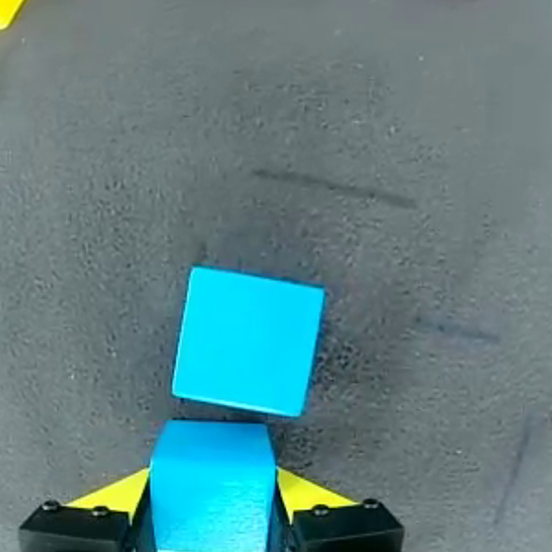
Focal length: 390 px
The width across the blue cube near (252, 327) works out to 2.9 cm.
